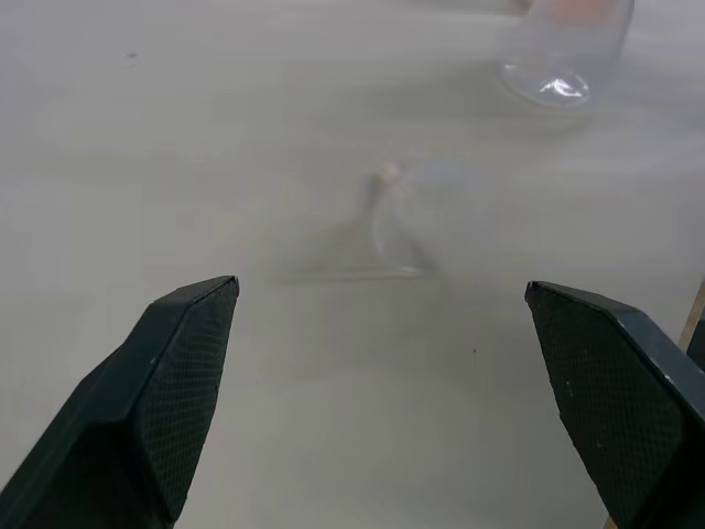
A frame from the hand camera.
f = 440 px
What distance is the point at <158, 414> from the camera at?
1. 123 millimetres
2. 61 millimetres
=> 2
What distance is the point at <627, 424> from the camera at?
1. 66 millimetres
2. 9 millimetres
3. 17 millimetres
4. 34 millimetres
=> 1
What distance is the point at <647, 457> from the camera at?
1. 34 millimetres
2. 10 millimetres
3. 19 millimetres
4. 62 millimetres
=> 4
